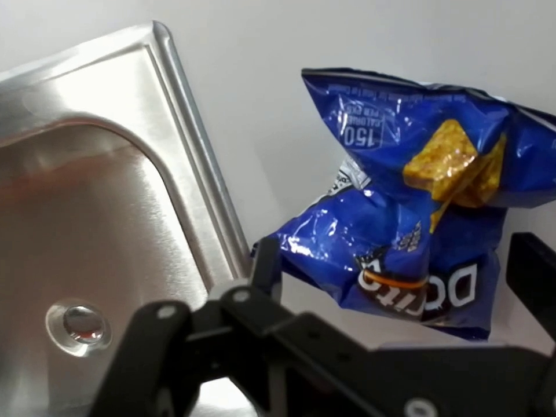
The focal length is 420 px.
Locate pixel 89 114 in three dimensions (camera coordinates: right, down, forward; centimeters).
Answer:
(-10.4, -5.2, 24.6)

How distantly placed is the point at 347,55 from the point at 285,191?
0.277ft

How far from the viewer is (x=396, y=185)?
0.167 metres

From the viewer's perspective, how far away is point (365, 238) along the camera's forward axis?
0.171 meters

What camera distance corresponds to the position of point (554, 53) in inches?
8.15

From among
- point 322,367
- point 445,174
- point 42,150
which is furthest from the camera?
point 42,150

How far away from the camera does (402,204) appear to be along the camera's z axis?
0.167 metres

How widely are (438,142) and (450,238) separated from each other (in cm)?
4.3

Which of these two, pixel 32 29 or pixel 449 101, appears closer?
pixel 449 101

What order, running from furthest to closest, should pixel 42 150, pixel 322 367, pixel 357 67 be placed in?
pixel 42 150
pixel 357 67
pixel 322 367

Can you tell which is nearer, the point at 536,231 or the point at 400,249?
the point at 400,249

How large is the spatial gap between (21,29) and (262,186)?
15.9 cm

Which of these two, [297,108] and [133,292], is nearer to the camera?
[297,108]

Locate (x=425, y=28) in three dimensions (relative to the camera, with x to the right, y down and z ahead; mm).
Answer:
(76, -93, 214)

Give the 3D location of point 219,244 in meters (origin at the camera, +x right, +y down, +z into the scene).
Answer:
(-0.035, 0.022, 0.258)

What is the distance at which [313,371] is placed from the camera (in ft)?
0.270

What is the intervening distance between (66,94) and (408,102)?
0.186 metres

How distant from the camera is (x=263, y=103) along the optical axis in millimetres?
241

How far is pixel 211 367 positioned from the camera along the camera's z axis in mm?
117

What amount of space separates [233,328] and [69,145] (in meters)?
0.248

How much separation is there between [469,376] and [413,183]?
90 millimetres

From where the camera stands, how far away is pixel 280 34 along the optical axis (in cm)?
22.7

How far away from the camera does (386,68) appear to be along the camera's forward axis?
0.731ft
